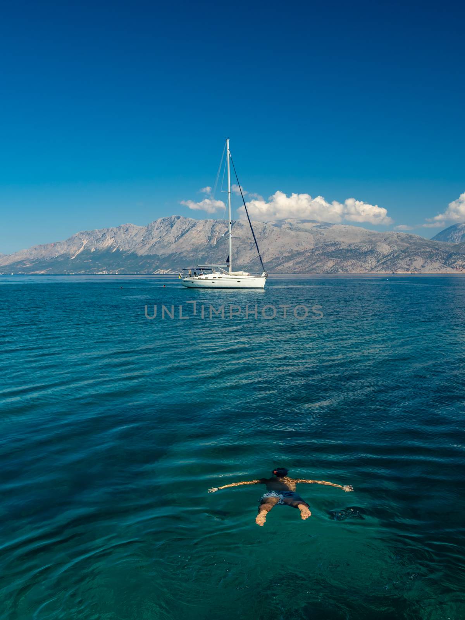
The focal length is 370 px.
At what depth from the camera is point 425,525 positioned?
8.89 metres

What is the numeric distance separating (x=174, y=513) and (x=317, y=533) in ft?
11.6

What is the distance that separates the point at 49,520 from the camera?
9117 mm

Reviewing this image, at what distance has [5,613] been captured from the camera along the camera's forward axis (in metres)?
6.57

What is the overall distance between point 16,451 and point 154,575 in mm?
8344

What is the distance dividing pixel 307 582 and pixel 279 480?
12.3 feet

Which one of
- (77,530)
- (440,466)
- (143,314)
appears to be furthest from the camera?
(143,314)

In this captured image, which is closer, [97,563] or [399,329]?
[97,563]

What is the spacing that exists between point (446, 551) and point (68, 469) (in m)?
10.5

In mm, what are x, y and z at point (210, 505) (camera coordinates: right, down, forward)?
(-583, 5195, 9836)

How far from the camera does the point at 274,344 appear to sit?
32.3 m

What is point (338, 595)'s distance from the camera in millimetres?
6738

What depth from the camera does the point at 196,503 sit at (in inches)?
390

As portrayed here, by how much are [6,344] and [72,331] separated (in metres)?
7.54

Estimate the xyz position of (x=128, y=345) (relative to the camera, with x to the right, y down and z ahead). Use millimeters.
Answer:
(-8987, 3074, 32031)

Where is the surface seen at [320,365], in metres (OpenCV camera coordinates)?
(5.91, 3.74, 24.86)

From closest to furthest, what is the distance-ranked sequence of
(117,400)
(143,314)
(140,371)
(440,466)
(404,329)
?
(440,466), (117,400), (140,371), (404,329), (143,314)

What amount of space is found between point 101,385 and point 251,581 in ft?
50.7

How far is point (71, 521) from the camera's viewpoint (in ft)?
29.8

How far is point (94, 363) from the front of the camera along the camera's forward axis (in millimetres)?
25422

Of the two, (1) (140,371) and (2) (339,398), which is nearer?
(2) (339,398)

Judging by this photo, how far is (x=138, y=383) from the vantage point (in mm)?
20906

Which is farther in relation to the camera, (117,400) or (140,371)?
(140,371)
